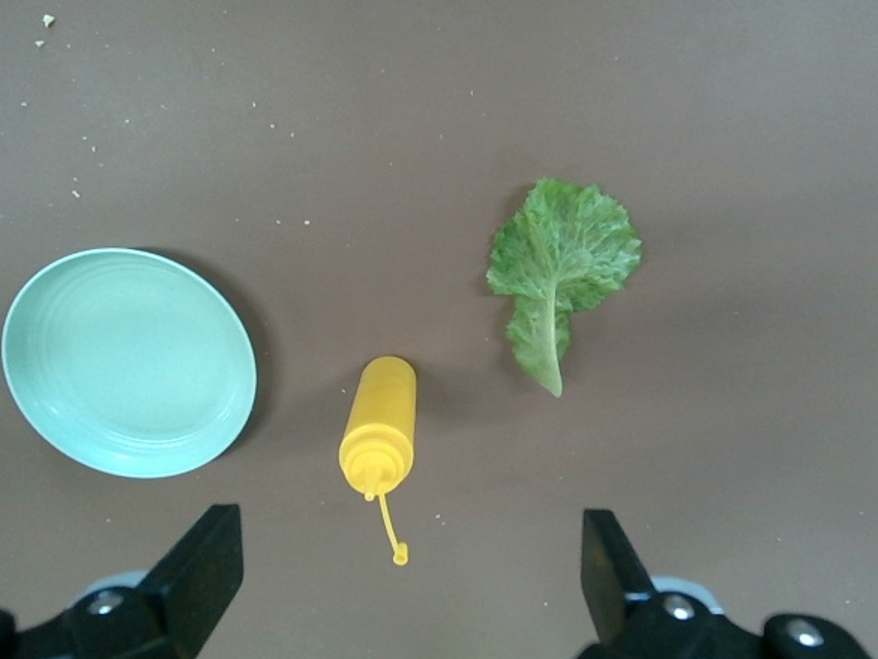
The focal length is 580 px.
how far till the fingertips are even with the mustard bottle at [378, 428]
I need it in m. 0.198 metres
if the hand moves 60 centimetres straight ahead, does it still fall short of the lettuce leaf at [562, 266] no
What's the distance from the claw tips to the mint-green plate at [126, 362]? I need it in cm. 41.6 centimetres
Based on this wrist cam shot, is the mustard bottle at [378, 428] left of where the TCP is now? yes
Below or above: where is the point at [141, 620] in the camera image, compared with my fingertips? below
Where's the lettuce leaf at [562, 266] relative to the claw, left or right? right
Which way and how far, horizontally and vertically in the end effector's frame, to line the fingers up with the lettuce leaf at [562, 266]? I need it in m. right by 0.098 metres, then up by 0.060 metres
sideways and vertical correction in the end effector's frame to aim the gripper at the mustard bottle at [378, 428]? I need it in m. left by 0.035 metres, then down by 0.037 metres
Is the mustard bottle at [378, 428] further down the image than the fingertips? no
